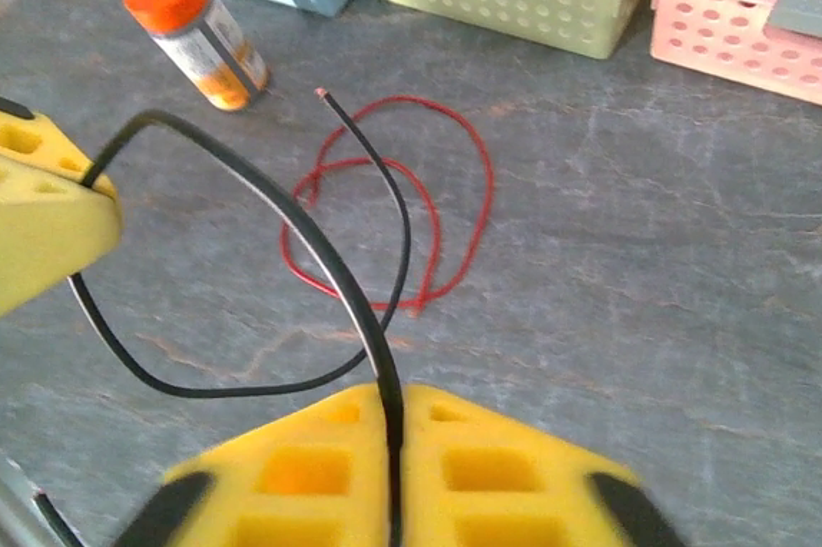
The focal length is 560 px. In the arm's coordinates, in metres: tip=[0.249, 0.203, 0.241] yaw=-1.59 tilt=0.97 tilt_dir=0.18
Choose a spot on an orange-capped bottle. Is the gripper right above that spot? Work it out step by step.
Orange-capped bottle: at (208, 40)
Where the gripper would land: (521, 469)
Error right in the image: about -0.174 m
Error up in the image: about 0.260 m
Image right, in the arm's axes = (cos(yaw), sin(yaw)) = (cos(-1.59), sin(-1.59)) = (-0.019, -1.000)
Image up, in the arm's axes = (-sin(yaw), cos(yaw)) = (1.000, -0.019)
Move = error right * image right + error up * image up = -0.174 * (-0.019, -1.000) + 0.260 * (1.000, -0.019) = (0.263, 0.169) m
Target = tip + move = (0.249, 0.203) + (0.263, 0.169) = (0.512, 0.372) m
Distance to move = sqrt(0.263^2 + 0.169^2) = 0.313 m
Lined up (within 0.02 m)? 0.313 >= 0.02, so no
